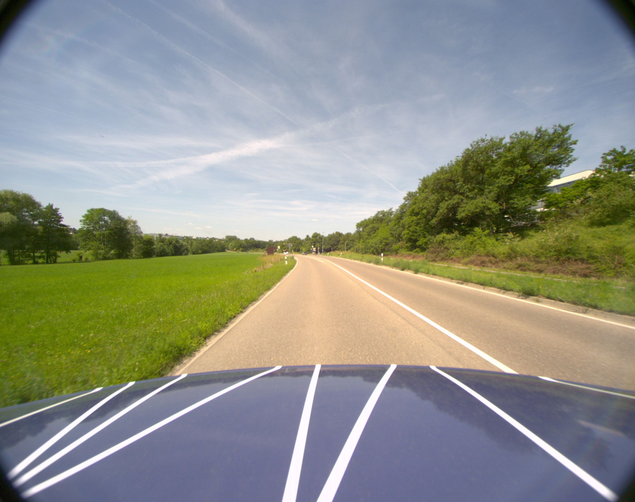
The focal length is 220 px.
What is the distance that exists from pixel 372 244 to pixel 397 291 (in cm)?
4005

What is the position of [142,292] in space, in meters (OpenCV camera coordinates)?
(-8.53, 1.90, 10.80)

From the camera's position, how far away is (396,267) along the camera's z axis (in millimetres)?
17611

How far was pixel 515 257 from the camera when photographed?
1333cm

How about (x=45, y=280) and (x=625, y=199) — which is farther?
(x=45, y=280)

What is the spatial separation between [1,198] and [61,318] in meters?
82.7

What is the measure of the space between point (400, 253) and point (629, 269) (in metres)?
27.8

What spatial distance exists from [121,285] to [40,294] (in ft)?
9.97

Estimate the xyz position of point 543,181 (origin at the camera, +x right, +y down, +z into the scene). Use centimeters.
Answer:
(2017, -644, 1998)

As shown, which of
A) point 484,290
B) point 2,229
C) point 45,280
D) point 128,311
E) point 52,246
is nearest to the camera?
point 128,311

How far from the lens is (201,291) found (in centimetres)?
998

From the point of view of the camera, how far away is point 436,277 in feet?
38.2

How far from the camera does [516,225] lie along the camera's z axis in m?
21.6

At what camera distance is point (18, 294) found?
10637mm

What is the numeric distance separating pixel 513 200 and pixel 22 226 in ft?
325

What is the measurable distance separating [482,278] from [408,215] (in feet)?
83.9

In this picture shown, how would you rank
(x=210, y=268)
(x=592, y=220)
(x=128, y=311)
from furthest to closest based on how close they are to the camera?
(x=210, y=268) > (x=592, y=220) > (x=128, y=311)

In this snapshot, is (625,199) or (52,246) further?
(52,246)

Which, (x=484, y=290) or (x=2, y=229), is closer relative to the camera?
(x=484, y=290)

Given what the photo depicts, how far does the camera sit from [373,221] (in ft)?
194

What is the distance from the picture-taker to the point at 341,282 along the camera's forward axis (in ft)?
37.4

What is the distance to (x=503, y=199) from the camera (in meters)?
23.1

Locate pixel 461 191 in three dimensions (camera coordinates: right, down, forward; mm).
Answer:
(14627, -6343, 22845)
